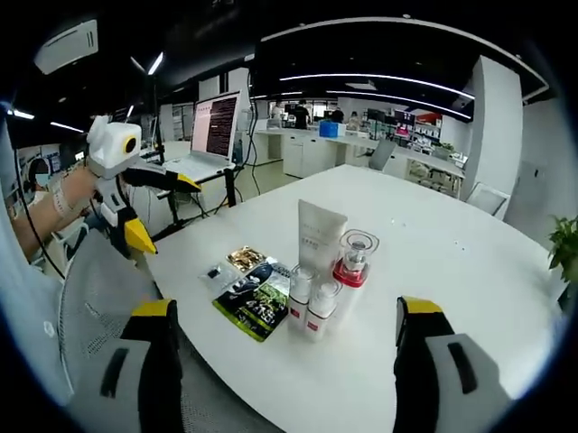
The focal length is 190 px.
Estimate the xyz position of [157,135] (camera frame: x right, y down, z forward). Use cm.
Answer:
(-95.8, -59.6, 108.2)

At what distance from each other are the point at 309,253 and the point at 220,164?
46.5 cm

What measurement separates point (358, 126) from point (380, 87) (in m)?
1.493

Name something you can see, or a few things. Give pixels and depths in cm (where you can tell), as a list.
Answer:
- white mesh chair (99, 299)
- red-collared bottle (353, 262): 18.4 cm
- tube (320, 236): 20.1 cm
- laptop (212, 126): 57.2 cm

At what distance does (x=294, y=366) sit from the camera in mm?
194

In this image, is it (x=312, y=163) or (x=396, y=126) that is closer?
(x=312, y=163)

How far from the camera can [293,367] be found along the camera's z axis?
0.193 meters

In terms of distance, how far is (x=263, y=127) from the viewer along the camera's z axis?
135.02 inches

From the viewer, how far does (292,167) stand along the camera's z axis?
3.136m

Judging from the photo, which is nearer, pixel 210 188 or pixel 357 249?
pixel 357 249

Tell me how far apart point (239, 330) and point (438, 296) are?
0.378 metres

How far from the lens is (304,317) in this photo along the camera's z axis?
0.212m

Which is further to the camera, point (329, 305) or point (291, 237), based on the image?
point (291, 237)

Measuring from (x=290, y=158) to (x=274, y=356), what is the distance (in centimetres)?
309.6

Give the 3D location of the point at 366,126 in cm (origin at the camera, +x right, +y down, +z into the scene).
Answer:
(215.5, -242.9, 444.9)

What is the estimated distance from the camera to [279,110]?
15.155ft

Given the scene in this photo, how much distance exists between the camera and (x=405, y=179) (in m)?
2.054

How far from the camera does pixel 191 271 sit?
1.131 feet
